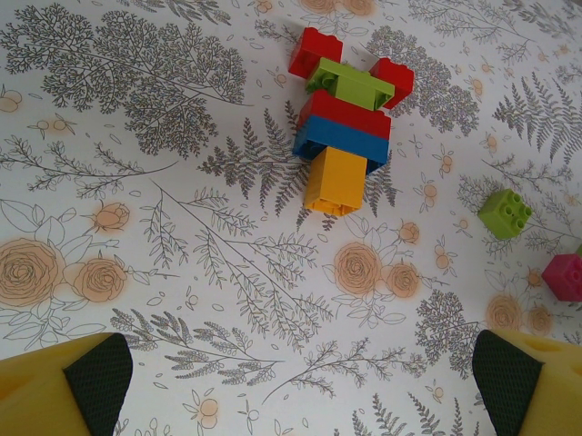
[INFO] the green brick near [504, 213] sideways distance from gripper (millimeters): right: 177
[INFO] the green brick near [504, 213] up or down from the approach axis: down
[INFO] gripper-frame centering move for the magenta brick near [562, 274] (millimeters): right: 237 and down: 110
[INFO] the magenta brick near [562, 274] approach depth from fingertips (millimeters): 191
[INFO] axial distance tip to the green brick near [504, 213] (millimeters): 204
